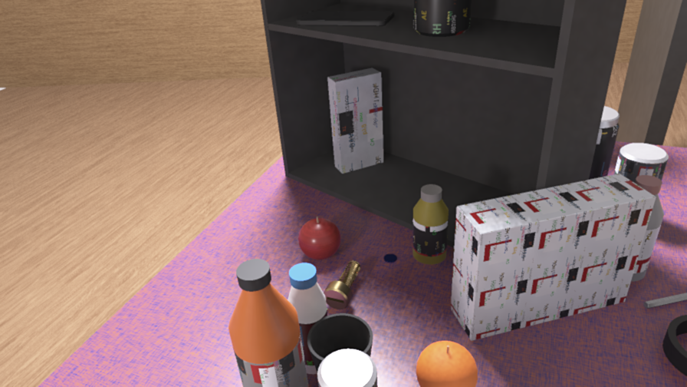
Estimate depth: the point at (424,196).
A) 0.502 m
B) 1.043 m
C) 0.724 m
D) 1.503 m
Answer: C
The box near (547,253) is how far from the camera?
A) 0.289 m
B) 0.590 m
C) 0.141 m
Answer: B
Which is the more faraway one, the point at (378,173) or the point at (32,359)?
A) the point at (378,173)
B) the point at (32,359)
Answer: B
Can you tell how far the point at (671,345) is from the camera?
A) 0.584 m
B) 0.966 m
Answer: A
Check whether the point at (388,177) lies at a greater depth than the bottle near (265,332).
A) No
B) Yes
Answer: B
Depth reading at the point at (315,151)?
A) 2.275 m
B) 1.068 m
C) 0.731 m
D) 1.558 m
Answer: B
Say whether the point at (474,190) is located less than 0.4 m from the camera that shot this.
A) No
B) Yes
Answer: A
